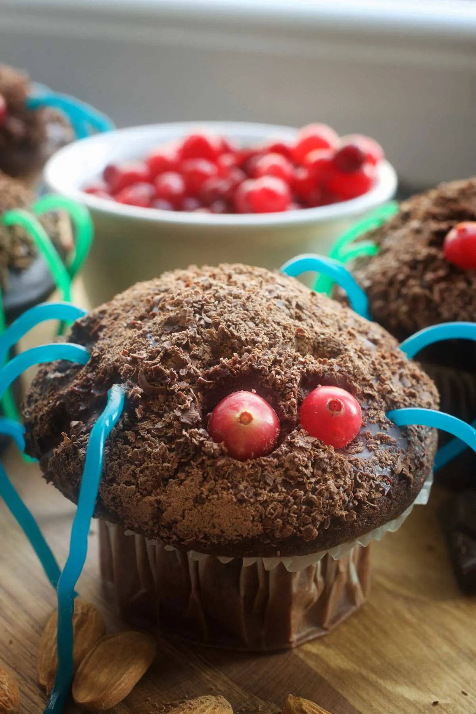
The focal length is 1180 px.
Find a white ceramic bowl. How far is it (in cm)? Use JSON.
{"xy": [190, 233], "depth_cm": 31.0}
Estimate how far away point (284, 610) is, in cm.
24.3
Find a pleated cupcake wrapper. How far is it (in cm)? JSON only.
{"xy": [317, 556], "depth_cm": 23.2}
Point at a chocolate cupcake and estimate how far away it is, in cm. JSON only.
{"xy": [224, 490], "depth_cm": 22.3}
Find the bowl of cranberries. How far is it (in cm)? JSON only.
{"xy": [216, 196], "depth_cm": 32.9}
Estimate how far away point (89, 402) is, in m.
0.237
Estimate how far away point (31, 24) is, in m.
0.425
